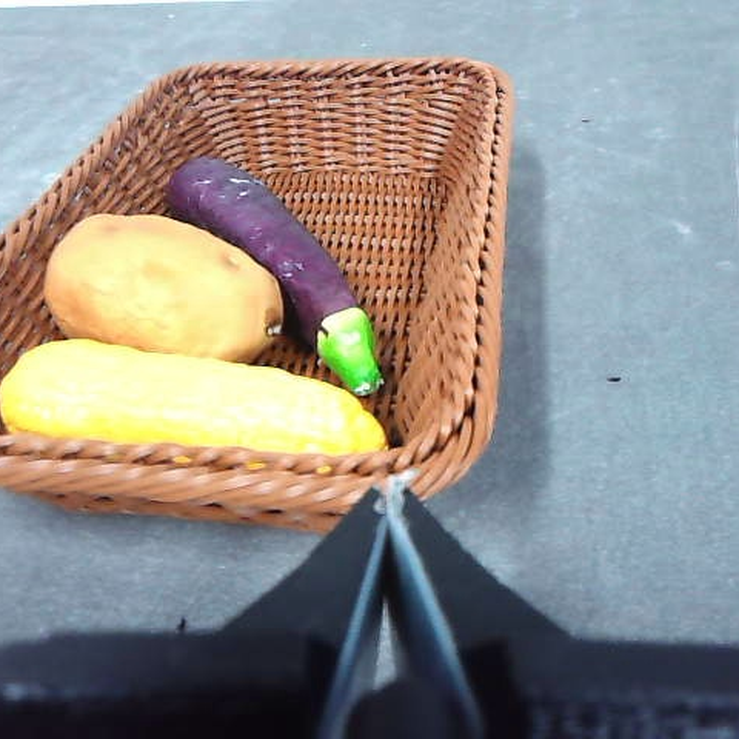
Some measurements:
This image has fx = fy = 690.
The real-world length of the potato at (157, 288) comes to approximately 8.6 cm.
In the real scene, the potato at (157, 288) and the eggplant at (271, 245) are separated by 5.6 cm, point to point.
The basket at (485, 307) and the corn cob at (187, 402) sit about 9.9 cm from each other.
